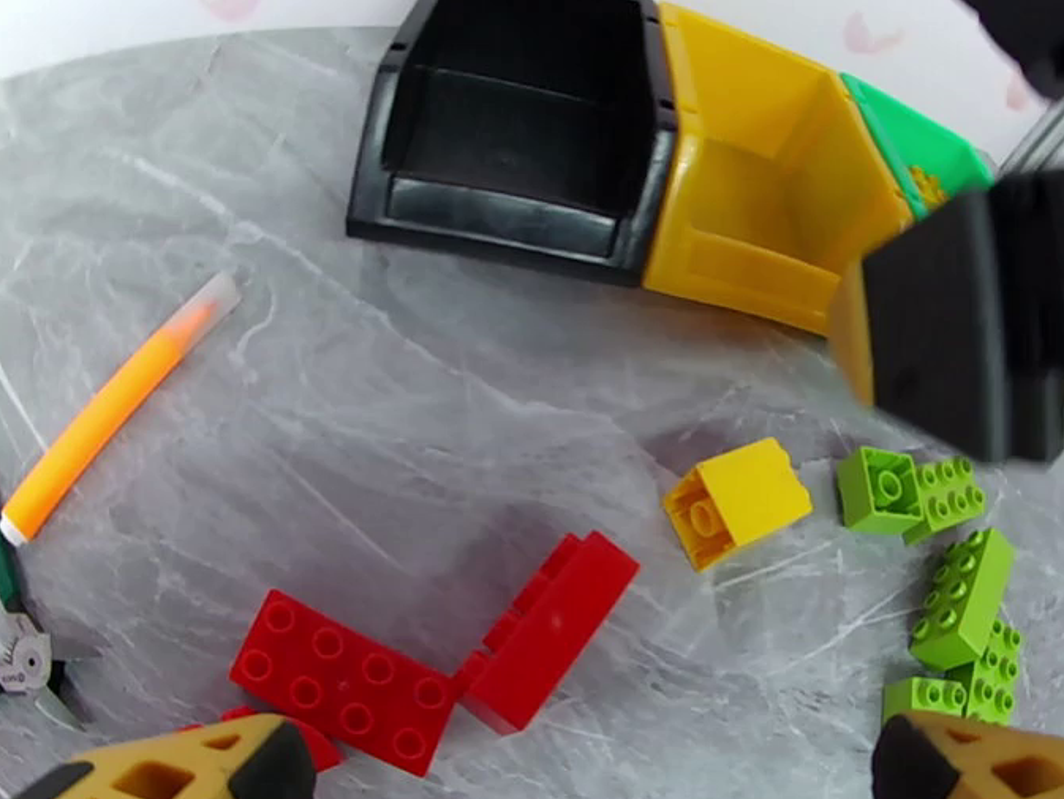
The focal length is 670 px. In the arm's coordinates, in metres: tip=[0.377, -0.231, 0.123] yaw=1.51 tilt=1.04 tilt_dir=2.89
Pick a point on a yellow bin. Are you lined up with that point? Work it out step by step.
Yellow bin: at (783, 192)
Spot straight below the gripper: (486, 769)
Offset right in the picture ≈ 0.152 m
Offset up in the picture ≈ 0.314 m
Picture right, in the arm's axes = (cos(yaw), sin(yaw)) = (cos(1.51), sin(1.51)) = (0.061, 0.998)
Picture up, in the arm's axes = (-sin(yaw), cos(yaw)) = (-0.998, 0.061)
Move = offset right × picture right + offset up × picture up = 0.152 × (0.061, 0.998) + 0.314 × (-0.998, 0.061) = (-0.304, 0.171) m
New position = tip + move = (0.377, -0.231) + (-0.304, 0.171) = (0.073, -0.060) m
Length of the move = √((-0.304)² + 0.171²) = 0.349 m
Lined up (within 0.02 m)? 0.349 ≥ 0.02, so no
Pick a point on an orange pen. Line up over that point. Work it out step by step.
Orange pen: at (111, 405)
Spot straight below the gripper: (486, 769)
Offset right in the picture ≈ -0.148 m
Offset up in the picture ≈ 0.098 m
Picture right, in the arm's axes = (cos(yaw), sin(yaw)) = (cos(1.51), sin(1.51)) = (0.061, 0.998)
Picture up, in the arm's axes = (-sin(yaw), cos(yaw)) = (-0.998, 0.061)
Move = offset right × picture right + offset up × picture up = -0.148 × (0.061, 0.998) + 0.098 × (-0.998, 0.061) = (-0.107, -0.142) m
New position = tip + move = (0.377, -0.231) + (-0.107, -0.142) = (0.270, -0.373) m
Length of the move = √((-0.107)² + (-0.142)²) = 0.178 m
Lined up to begin with (within 0.02 m)? 0.178 ≥ 0.02, so no
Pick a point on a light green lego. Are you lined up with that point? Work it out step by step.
Light green lego: at (950, 499)
Spot straight below the gripper: (486, 769)
Offset right in the picture ≈ 0.203 m
Offset up in the picture ≈ 0.111 m
Picture right, in the arm's axes = (cos(yaw), sin(yaw)) = (cos(1.51), sin(1.51)) = (0.061, 0.998)
Picture up, in the arm's axes = (-sin(yaw), cos(yaw)) = (-0.998, 0.061)
Move = offset right × picture right + offset up × picture up = 0.203 × (0.061, 0.998) + 0.111 × (-0.998, 0.061) = (-0.098, 0.209) m
New position = tip + move = (0.377, -0.231) + (-0.098, 0.209) = (0.279, -0.022) m
Length of the move = √((-0.098)² + 0.209²) = 0.231 m
Lined up (within 0.02 m)? 0.231 ≥ 0.02, so no
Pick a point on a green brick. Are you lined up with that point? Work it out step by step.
Green brick: at (881, 499)
Spot straight below the gripper: (486, 769)
Offset right in the picture ≈ 0.157 m
Offset up in the picture ≈ 0.106 m
Picture right, in the arm's axes = (cos(yaw), sin(yaw)) = (cos(1.51), sin(1.51)) = (0.061, 0.998)
Picture up, in the arm's axes = (-sin(yaw), cos(yaw)) = (-0.998, 0.061)
Move = offset right × picture right + offset up × picture up = 0.157 × (0.061, 0.998) + 0.106 × (-0.998, 0.061) = (-0.096, 0.163) m
New position = tip + move = (0.377, -0.231) + (-0.096, 0.163) = (0.281, -0.068) m
Length of the move = √((-0.096)² + 0.163²) = 0.189 m
Lined up (within 0.02 m)? 0.189 ≥ 0.02, so no
